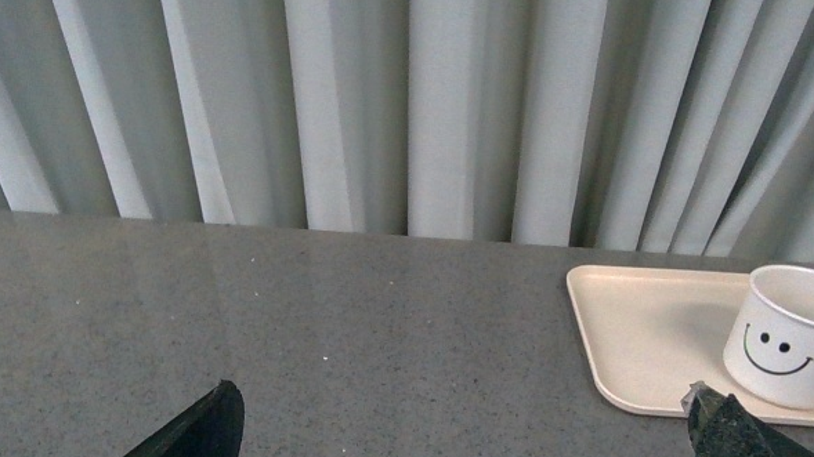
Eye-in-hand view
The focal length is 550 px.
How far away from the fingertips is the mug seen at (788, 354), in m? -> About 0.41m
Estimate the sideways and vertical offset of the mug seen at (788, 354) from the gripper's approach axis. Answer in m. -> Right 0.27m, down 0.18m
